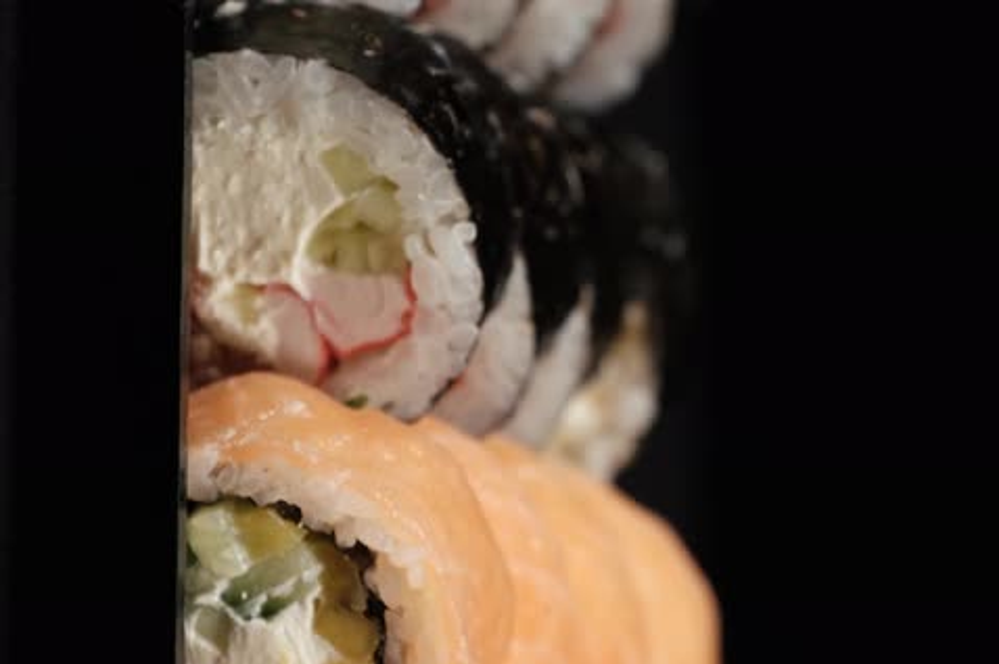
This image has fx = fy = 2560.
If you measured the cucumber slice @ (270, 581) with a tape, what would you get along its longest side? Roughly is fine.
1 cm
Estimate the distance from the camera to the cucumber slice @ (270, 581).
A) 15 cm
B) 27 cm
B
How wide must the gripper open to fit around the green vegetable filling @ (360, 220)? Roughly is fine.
1 cm
